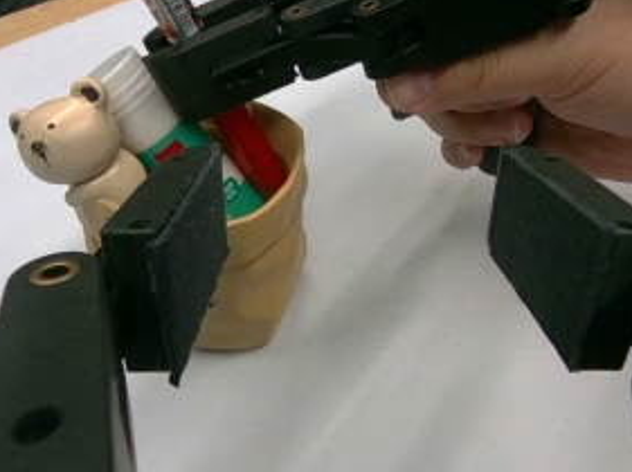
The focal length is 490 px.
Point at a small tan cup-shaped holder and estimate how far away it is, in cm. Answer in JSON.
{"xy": [264, 234], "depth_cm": 15.0}
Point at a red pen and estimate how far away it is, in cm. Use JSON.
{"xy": [178, 28], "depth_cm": 14.6}
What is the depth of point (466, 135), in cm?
18.9
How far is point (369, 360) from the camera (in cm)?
19.2
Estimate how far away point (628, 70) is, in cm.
14.7
